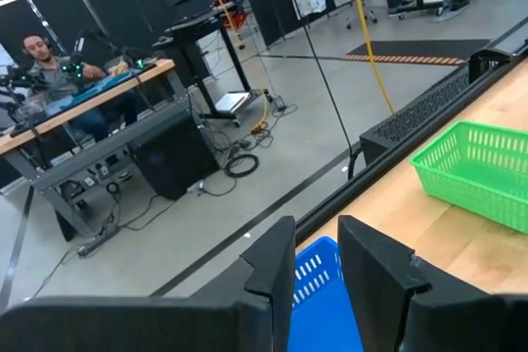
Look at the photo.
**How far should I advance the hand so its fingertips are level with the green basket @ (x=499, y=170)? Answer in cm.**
29.1 cm.

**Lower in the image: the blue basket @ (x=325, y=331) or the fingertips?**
The blue basket @ (x=325, y=331).

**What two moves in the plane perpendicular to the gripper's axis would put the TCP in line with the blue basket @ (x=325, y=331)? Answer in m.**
0.030 m to the right / 0.198 m down.

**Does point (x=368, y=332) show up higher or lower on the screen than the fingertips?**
Lower.

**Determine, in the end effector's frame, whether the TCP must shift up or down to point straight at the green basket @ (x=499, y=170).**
Down.

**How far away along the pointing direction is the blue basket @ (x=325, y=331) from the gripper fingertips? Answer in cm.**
15.0 cm.

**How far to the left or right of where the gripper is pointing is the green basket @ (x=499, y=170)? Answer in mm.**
265 mm to the right.

